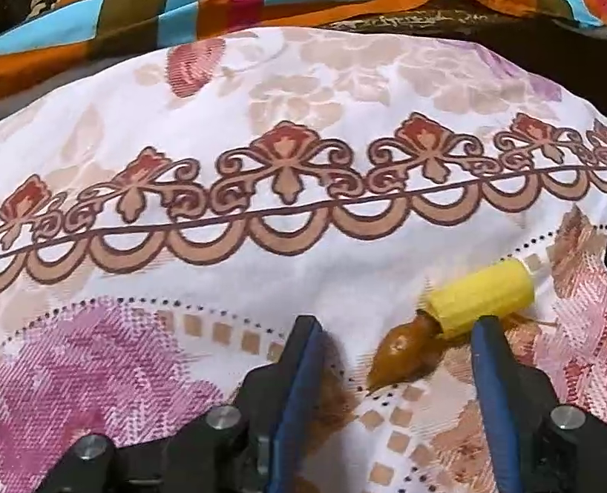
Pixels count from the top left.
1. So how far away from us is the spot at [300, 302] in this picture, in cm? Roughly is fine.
12 cm
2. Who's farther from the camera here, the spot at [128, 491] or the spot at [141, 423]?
the spot at [141, 423]
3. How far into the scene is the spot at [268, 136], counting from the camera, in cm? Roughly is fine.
15 cm
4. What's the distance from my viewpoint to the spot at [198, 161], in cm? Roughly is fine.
14 cm
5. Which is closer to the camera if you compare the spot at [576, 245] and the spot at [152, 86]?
the spot at [576, 245]
